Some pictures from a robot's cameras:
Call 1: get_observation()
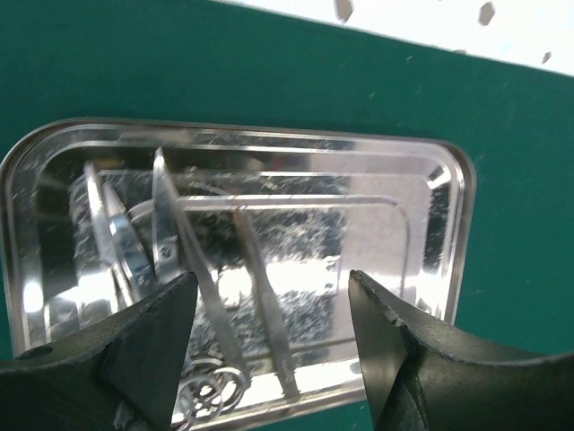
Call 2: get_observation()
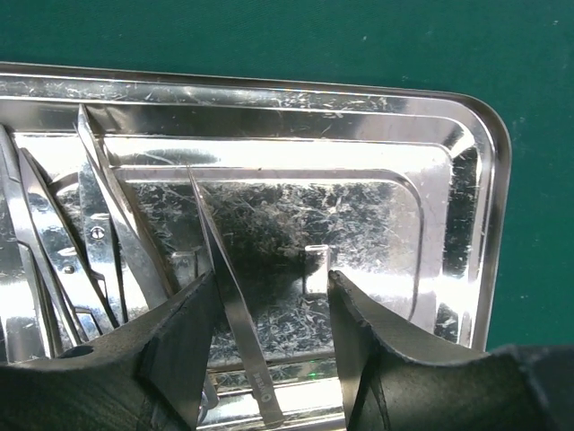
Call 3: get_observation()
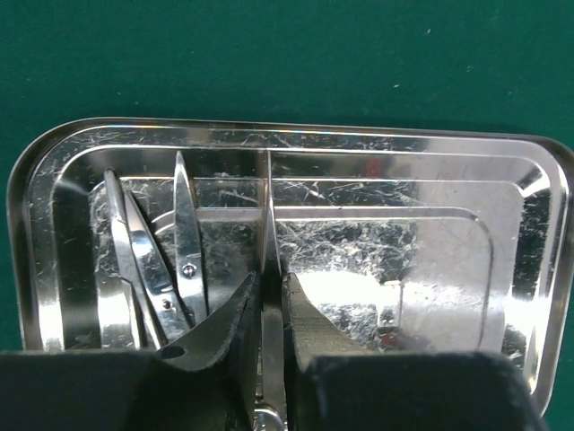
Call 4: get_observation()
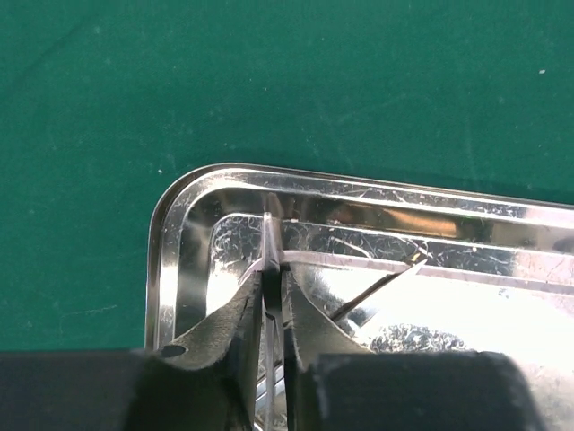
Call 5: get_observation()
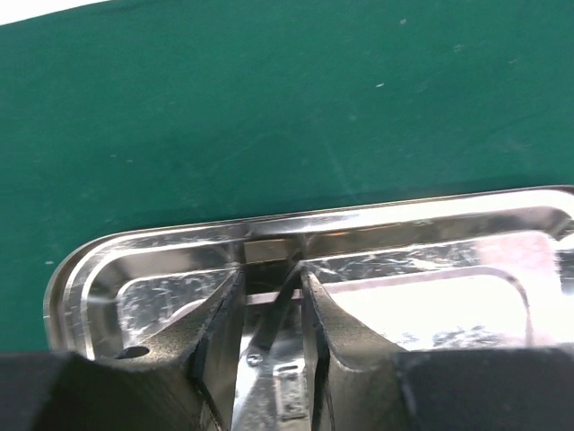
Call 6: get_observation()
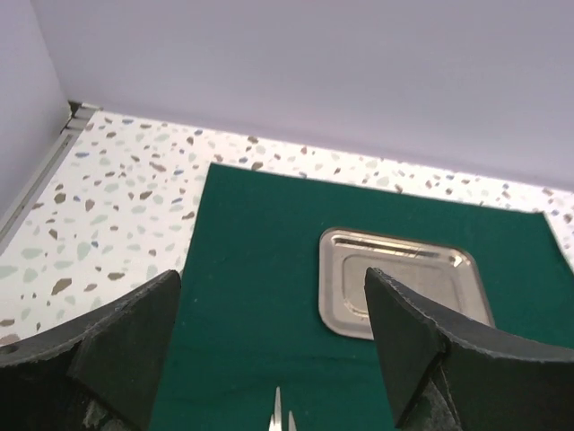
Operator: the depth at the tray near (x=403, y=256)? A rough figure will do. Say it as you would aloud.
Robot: fifty-three centimetres
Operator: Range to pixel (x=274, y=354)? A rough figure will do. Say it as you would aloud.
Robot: forty centimetres
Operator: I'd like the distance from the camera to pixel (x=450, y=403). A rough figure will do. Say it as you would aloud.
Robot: eight centimetres
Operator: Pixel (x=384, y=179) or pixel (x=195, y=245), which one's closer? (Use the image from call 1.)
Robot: pixel (x=195, y=245)
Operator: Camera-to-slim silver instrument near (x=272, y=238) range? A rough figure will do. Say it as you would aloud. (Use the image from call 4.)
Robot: fifteen centimetres
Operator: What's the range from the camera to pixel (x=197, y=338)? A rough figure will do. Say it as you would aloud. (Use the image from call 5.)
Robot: eight centimetres
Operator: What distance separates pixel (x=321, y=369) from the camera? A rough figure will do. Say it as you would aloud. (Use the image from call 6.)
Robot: forty centimetres
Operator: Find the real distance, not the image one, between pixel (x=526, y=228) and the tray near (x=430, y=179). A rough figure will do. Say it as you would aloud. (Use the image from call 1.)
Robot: eleven centimetres
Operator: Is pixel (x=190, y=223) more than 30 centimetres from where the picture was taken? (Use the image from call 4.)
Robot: no
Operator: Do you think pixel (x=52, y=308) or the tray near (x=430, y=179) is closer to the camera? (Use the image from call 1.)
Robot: pixel (x=52, y=308)
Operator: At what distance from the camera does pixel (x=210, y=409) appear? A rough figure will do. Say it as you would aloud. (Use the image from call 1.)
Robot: nineteen centimetres
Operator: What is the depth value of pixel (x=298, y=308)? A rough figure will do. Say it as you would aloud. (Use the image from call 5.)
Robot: fifteen centimetres
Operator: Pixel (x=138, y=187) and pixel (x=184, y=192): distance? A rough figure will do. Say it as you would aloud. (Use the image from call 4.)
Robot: two centimetres
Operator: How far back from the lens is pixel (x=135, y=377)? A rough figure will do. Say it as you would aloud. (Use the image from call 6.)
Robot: ten centimetres
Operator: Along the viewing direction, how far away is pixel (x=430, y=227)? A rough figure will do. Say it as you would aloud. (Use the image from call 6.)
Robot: fifty-eight centimetres
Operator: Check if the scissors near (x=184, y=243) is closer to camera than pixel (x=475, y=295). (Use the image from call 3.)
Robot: yes
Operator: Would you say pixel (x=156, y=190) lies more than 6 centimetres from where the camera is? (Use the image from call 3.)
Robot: yes
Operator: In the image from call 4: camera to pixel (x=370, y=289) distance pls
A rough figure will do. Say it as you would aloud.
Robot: fifteen centimetres
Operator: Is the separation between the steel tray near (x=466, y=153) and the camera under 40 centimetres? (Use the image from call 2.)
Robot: yes
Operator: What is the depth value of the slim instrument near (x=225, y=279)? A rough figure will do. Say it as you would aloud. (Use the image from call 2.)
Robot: fifteen centimetres
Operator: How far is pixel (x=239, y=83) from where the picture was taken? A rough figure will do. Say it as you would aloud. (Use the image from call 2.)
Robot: fourteen centimetres
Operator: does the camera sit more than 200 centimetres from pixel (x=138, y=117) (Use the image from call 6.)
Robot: no
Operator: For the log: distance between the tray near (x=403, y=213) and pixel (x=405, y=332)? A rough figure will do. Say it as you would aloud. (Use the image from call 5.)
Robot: five centimetres
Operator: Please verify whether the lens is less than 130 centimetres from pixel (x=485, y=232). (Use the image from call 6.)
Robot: yes
